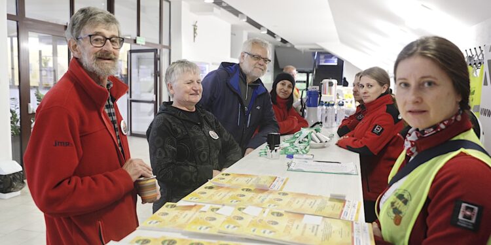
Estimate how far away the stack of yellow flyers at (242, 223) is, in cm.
118.1
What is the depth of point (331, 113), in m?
4.453
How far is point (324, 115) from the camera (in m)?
4.477
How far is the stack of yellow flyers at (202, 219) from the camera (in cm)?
117.0
